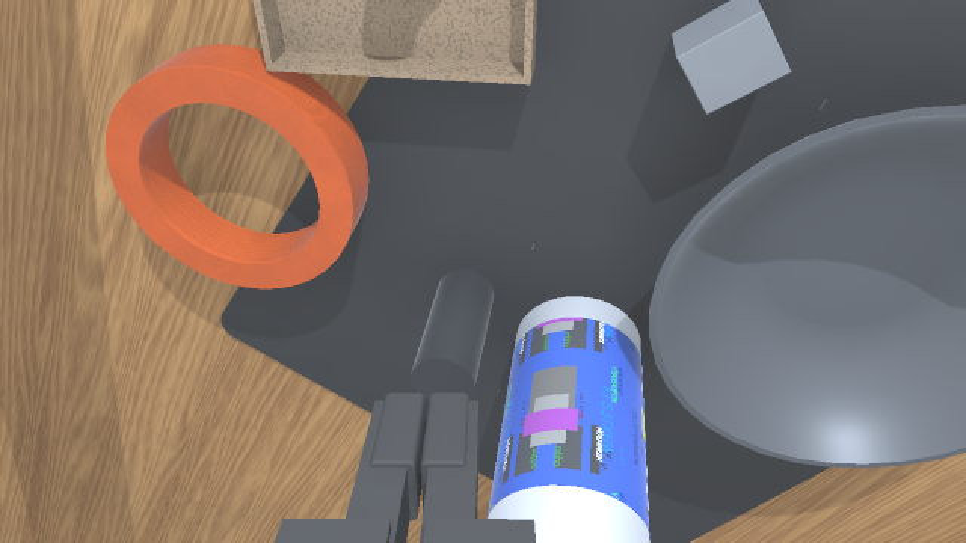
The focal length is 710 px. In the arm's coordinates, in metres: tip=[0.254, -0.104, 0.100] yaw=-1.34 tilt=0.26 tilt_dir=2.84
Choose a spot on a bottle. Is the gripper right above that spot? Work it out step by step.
Bottle: pixel (574, 427)
Where the gripper would land: (501, 146)
Gap right in the image ≈ 0.038 m
Gap up in the image ≈ -0.074 m
Image right, in the arm's axes = (cos(yaw), sin(yaw)) = (cos(-1.34), sin(-1.34)) = (0.229, -0.973)
Image up, in the arm's axes = (-sin(yaw), cos(yaw)) = (0.973, 0.229)
Move = gap right × image right + gap up × image up = 0.038 × (0.229, -0.973) + (-0.074) × (0.973, 0.229) = (-0.063, -0.054) m
Target = tip + move = (0.254, -0.104) + (-0.063, -0.054) = (0.191, -0.158) m
Distance to move = √((-0.063)² + (-0.054)²) = 0.083 m
Lined up (within 0.02 m)? 0.083 ≥ 0.02, so no
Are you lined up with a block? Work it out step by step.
Block: pixel (729, 53)
Where the gripper would land: (501, 146)
Gap right in the image ≈ 0.077 m
Gap up in the image ≈ 0.052 m
Image right, in the arm's axes = (cos(yaw), sin(yaw)) = (cos(-1.34), sin(-1.34)) = (0.229, -0.973)
Image up, in the arm's axes = (-sin(yaw), cos(yaw)) = (0.973, 0.229)
Move = gap right × image right + gap up × image up = 0.077 × (0.229, -0.973) + 0.052 × (0.973, 0.229) = (0.068, -0.063) m
Target = tip + move = (0.254, -0.104) + (0.068, -0.063) = (0.322, -0.167) m
Distance to move = √(0.068² + (-0.063)²) = 0.093 m
Lined up (within 0.02 m)? 0.093 ≥ 0.02, so no
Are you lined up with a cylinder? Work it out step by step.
Cylinder: pixel (453, 335)
Where the gripper would land: (501, 146)
Gap right in the image ≈ -0.014 m
Gap up in the image ≈ -0.064 m
Image right, in the arm's axes = (cos(yaw), sin(yaw)) = (cos(-1.34), sin(-1.34)) = (0.229, -0.973)
Image up, in the arm's axes = (-sin(yaw), cos(yaw)) = (0.973, 0.229)
Move = gap right × image right + gap up × image up = -0.014 × (0.229, -0.973) + (-0.064) × (0.973, 0.229) = (-0.065, -0.001) m
Target = tip + move = (0.254, -0.104) + (-0.065, -0.001) = (0.189, -0.105) m
Distance to move = √((-0.065)² + (-0.001)²) = 0.065 m
Lined up (within 0.02 m)? 0.065 ≥ 0.02, so no
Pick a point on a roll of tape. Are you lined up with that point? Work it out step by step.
Roll of tape: pixel (195, 222)
Where the gripper would land: (501, 146)
Gap right in the image ≈ -0.137 m
Gap up in the image ≈ -0.041 m
Image right, in the arm's axes = (cos(yaw), sin(yaw)) = (cos(-1.34), sin(-1.34)) = (0.229, -0.973)
Image up, in the arm's axes = (-sin(yaw), cos(yaw)) = (0.973, 0.229)
Move = gap right × image right + gap up × image up = -0.137 × (0.229, -0.973) + (-0.041) × (0.973, 0.229) = (-0.071, 0.124) m
Target = tip + move = (0.254, -0.104) + (-0.071, 0.124) = (0.183, 0.020) m
Distance to move = √((-0.071)² + 0.124²) = 0.143 m
Lined up (within 0.02 m)? 0.143 ≥ 0.02, so no
